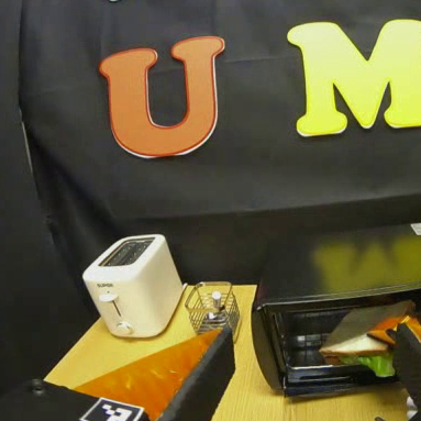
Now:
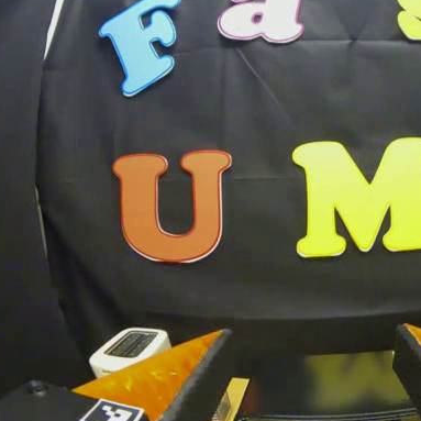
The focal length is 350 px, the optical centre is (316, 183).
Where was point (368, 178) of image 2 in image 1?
[366, 55]
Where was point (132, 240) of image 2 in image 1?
[122, 138]
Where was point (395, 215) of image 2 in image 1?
[395, 92]
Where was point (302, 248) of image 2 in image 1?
[303, 127]
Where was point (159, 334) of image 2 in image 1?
[156, 239]
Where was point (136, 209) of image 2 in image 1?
[126, 105]
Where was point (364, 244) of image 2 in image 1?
[365, 121]
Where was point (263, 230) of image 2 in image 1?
[260, 111]
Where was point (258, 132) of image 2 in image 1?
[251, 17]
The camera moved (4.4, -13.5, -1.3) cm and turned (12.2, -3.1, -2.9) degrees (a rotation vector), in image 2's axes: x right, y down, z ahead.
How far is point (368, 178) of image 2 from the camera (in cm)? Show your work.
Match in image 1: (366, 55)
Lens distortion: too large to triangulate
Depth ≈ 79.4 cm
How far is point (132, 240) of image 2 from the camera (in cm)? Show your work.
Match in image 1: (122, 138)
Lens distortion: too large to triangulate
Depth ≈ 75.5 cm
